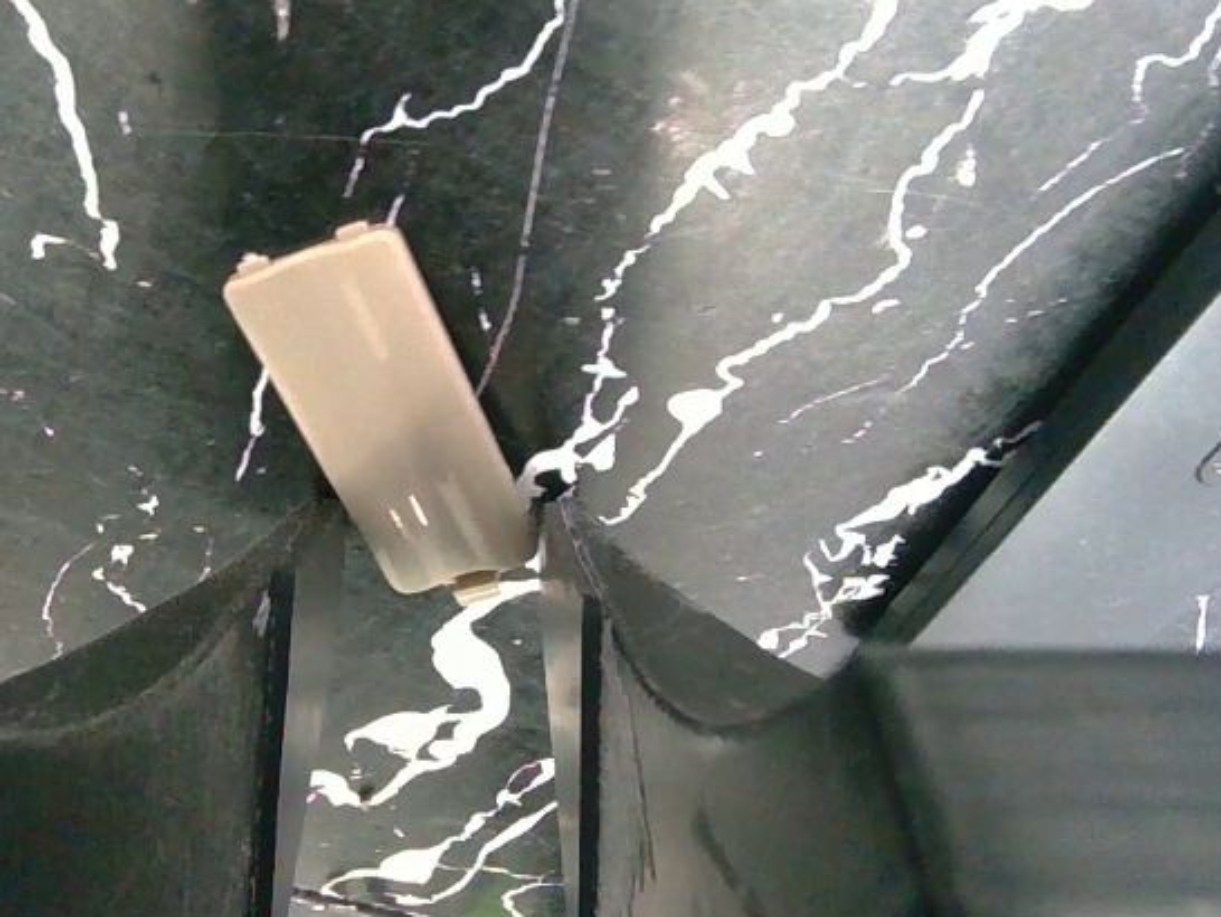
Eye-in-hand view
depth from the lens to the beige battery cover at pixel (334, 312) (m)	0.119
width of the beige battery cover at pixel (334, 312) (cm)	2.4
